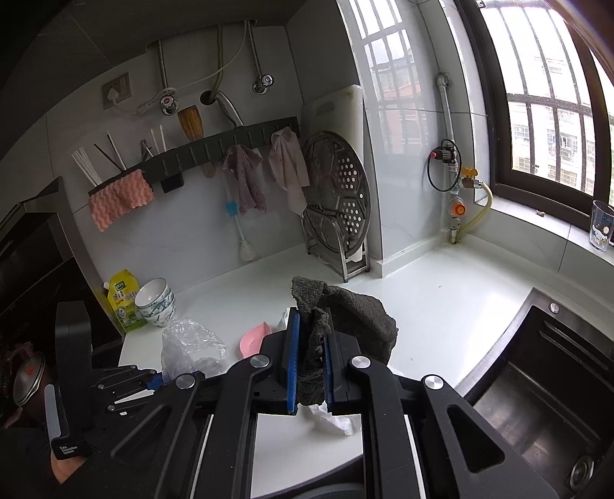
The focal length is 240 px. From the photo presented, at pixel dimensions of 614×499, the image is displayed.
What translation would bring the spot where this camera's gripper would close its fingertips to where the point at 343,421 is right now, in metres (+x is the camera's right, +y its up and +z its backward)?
(0.050, -0.199, -0.159)

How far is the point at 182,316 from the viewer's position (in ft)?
1.92

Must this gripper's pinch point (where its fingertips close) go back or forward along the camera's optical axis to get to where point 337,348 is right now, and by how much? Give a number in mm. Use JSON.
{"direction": "back", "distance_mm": 39}

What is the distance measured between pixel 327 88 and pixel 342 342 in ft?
1.91

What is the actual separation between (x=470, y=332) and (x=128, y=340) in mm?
865

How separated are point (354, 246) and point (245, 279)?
0.36 m

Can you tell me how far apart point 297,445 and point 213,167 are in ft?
2.10

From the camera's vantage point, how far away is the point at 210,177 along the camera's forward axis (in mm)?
567

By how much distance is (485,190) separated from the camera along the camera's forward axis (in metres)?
0.46

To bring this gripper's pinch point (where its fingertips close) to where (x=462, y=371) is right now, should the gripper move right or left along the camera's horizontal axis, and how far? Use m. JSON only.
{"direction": "right", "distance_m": 0.256}

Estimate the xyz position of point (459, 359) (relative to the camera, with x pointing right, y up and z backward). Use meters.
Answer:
(0.263, -0.169, -0.323)

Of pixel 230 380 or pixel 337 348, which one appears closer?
pixel 230 380

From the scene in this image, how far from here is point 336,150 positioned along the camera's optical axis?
1.533 feet

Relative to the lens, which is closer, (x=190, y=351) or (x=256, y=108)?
(x=190, y=351)

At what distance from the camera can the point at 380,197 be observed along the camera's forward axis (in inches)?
19.61

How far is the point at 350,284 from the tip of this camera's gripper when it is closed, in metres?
0.47

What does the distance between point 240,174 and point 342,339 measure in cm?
52.0

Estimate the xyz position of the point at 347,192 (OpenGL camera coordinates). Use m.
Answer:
(0.084, 0.147, -0.486)

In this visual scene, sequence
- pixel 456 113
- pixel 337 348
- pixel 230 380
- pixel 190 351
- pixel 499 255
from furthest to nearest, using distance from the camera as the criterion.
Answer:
pixel 499 255
pixel 456 113
pixel 190 351
pixel 337 348
pixel 230 380

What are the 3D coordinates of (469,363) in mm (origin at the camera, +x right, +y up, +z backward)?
(276, -174, -308)

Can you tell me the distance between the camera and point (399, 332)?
0.42m

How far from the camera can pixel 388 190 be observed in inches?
19.80

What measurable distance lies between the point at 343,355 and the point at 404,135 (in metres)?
0.54

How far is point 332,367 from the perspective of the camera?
0.08 metres

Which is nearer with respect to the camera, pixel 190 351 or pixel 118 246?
pixel 190 351

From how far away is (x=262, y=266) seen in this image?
0.72 metres

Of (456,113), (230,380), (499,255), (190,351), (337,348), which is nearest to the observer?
(230,380)
